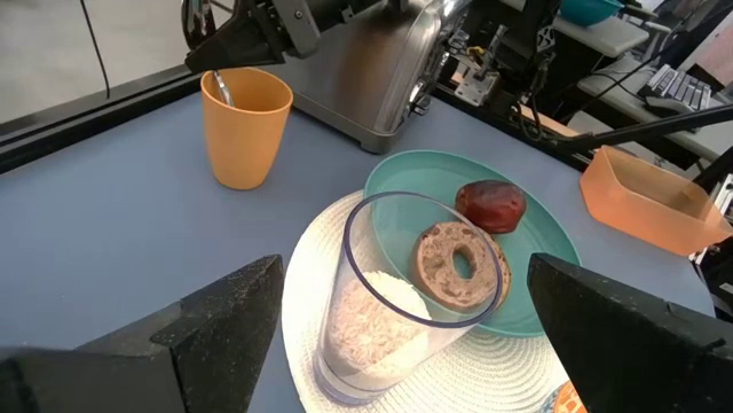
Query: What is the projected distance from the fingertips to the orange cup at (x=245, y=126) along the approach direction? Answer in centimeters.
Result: Approximately 23.5 centimeters.
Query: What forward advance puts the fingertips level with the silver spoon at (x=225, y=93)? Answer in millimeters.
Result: Approximately 265 millimeters.
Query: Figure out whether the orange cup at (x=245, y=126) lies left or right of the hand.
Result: Left.
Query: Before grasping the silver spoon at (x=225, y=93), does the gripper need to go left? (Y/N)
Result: Y.
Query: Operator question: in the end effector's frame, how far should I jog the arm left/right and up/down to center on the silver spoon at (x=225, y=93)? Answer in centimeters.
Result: 14.6 centimeters left, 4.0 centimeters up.
